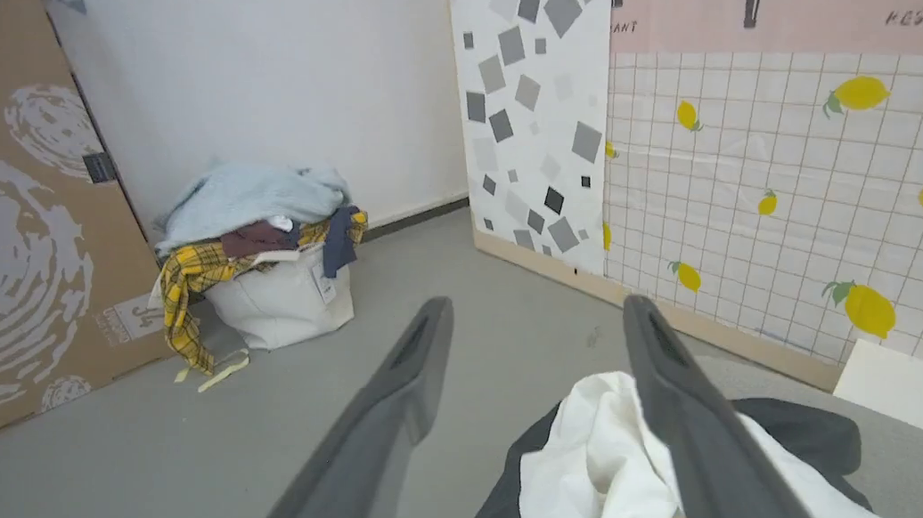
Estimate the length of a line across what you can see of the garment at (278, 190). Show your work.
Real size ≈ 44.9 cm
Edge pixels: (165, 216), (341, 177)
Size in the image = √((341 − 165)² + (216 − 177)²) = 180 px
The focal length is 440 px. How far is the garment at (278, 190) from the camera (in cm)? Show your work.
Depth = focal length × real size ÷ size in the image = 440 × 44.9 ÷ 180 = 109.8 cm
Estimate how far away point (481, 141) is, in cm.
133.3
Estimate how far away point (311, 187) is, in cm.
112.8
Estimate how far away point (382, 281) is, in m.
1.442
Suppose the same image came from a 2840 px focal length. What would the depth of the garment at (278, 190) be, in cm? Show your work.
Depth = focal length × real size ÷ size in the image = 2840 × 44.9 ÷ 180 = 708.4 cm
